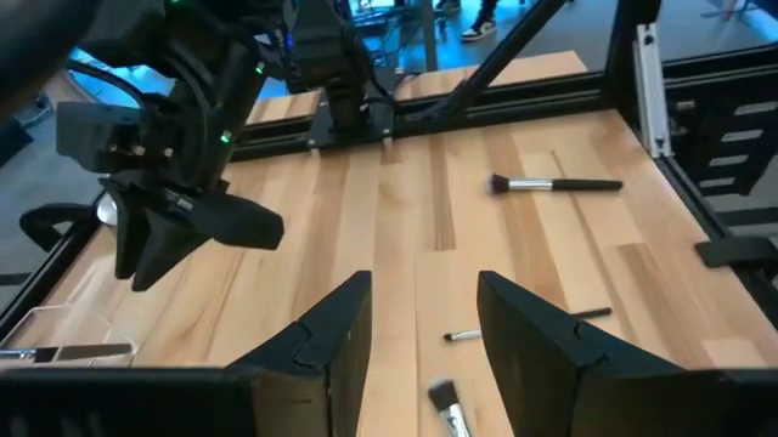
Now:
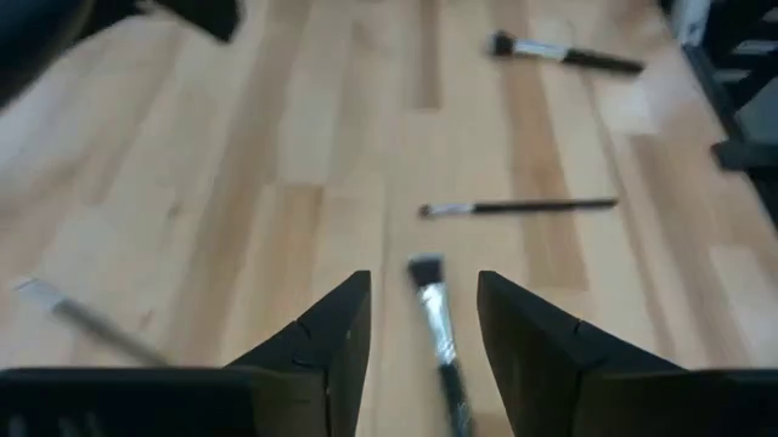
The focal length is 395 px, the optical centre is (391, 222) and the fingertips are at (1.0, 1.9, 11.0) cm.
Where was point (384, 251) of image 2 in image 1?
[417, 378]
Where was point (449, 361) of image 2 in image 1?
out of view
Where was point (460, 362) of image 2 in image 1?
out of view
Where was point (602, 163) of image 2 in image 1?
[596, 275]
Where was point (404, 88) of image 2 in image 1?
[423, 233]
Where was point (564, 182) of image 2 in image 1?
[564, 299]
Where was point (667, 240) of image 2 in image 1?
[663, 339]
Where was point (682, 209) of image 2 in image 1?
[674, 307]
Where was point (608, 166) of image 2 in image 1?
[601, 278]
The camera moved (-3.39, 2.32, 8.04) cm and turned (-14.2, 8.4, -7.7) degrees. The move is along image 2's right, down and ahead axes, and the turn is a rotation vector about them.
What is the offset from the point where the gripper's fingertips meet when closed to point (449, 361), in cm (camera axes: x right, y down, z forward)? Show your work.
In image 1: out of view, so can't triangulate
Estimated depth ~ 22.5 cm
Right of the camera = (x - centre x) * depth / focal length = (449 - 391) * 22.5 / 395 = 3.3 cm
Down from the camera = (y - centre y) * depth / focal length = (361 - 222) * 22.5 / 395 = 7.9 cm
From the fingertips = (right, down, depth) - fingertips = (3.3, 7.9, 22.5) - (1.0, 1.9, 11.0) = (2.3, 6.0, 11.5) cm
Would the fingertips close on that exact spot? no
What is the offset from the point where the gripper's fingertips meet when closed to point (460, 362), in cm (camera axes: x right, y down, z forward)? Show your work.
In image 1: out of view, so can't triangulate
Estimated depth ~ 22.6 cm
Right of the camera = (x - centre x) * depth / focal length = (460 - 391) * 22.6 / 395 = 3.9 cm
Down from the camera = (y - centre y) * depth / focal length = (362 - 222) * 22.6 / 395 = 8.0 cm
From the fingertips = (right, down, depth) - fingertips = (3.9, 8.0, 22.6) - (1.0, 1.9, 11.0) = (2.9, 6.1, 11.6) cm
Would the fingertips close on that exact spot? no
